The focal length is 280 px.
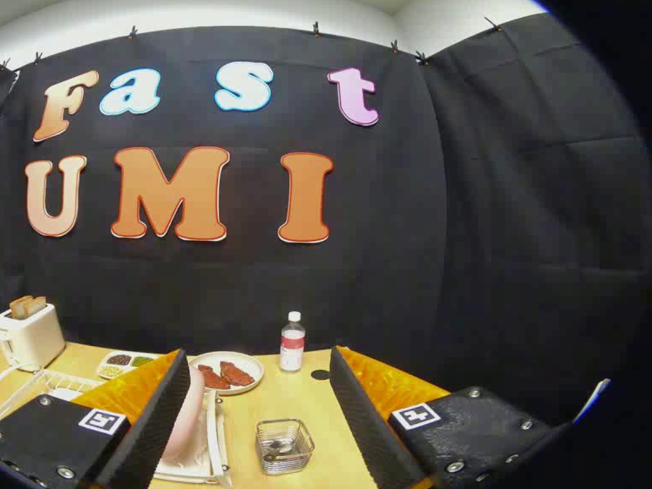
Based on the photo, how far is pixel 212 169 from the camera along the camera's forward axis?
687 mm

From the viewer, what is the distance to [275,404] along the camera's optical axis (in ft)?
1.583

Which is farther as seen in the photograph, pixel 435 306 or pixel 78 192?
pixel 435 306

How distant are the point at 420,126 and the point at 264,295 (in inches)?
33.46

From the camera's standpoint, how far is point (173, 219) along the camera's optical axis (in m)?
0.662

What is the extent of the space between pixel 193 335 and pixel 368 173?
30.75 inches

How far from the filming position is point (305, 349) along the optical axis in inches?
32.02

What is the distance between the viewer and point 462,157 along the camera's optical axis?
2.787 ft

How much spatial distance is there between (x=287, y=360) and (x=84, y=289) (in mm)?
644

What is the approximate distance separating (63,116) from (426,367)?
1656 millimetres

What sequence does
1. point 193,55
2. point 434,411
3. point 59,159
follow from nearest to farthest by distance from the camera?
1. point 434,411
2. point 59,159
3. point 193,55

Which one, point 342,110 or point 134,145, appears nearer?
point 134,145

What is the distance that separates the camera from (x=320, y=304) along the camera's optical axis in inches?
32.37

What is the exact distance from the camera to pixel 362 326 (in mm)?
875

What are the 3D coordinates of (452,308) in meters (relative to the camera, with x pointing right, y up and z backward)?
(0.450, -0.246, -0.872)

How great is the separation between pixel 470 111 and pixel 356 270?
0.781 meters

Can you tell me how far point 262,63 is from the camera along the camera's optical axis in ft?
2.373

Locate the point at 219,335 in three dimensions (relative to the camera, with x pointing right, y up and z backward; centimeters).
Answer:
(-29.6, -30.9, -72.3)

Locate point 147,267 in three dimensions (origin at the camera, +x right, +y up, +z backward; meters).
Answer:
(-0.485, -0.078, -0.646)

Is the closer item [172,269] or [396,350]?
[172,269]

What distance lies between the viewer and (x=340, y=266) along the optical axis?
83.6 centimetres

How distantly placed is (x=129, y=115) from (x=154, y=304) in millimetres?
673

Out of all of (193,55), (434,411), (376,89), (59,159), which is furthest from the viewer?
(376,89)
